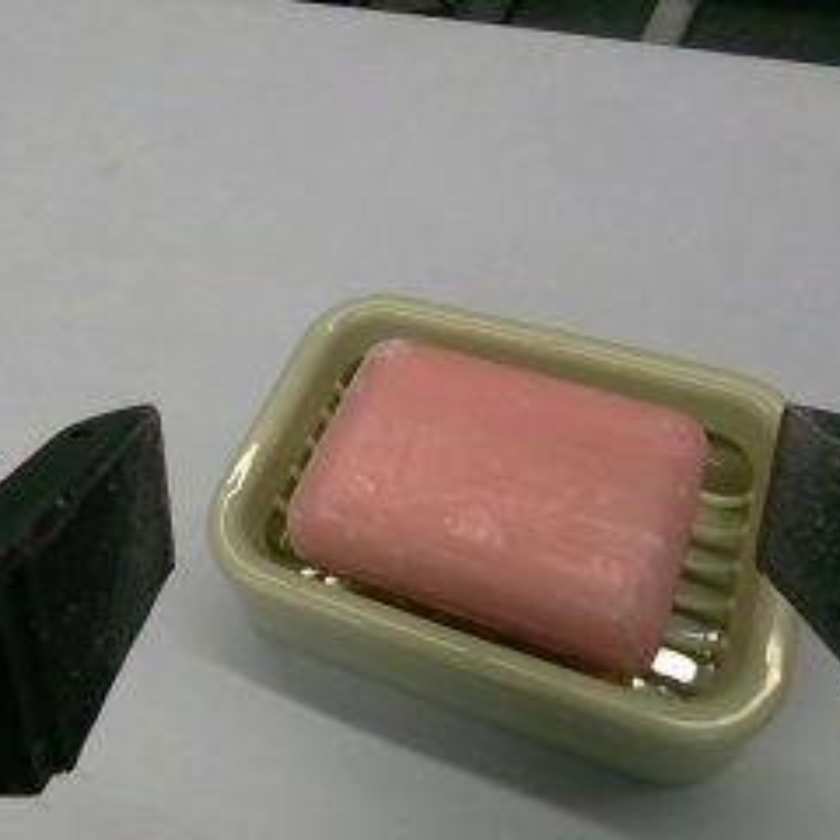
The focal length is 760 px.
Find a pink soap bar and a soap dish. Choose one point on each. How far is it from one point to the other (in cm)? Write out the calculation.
Pink soap bar: at (491, 498), depth ≈ 14.7 cm
Soap dish: at (666, 722), depth ≈ 13.6 cm
Offset across the image ≈ 4.9 cm
Depth offset = 14.7 − 13.6 = 1.1 cm
Straight-line distance = √(offset across the image² + depth offset²) = √(4.9² + 1.1²) = 5.0 cm
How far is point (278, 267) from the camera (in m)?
0.251
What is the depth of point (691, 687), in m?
0.144
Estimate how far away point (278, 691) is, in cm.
17.7
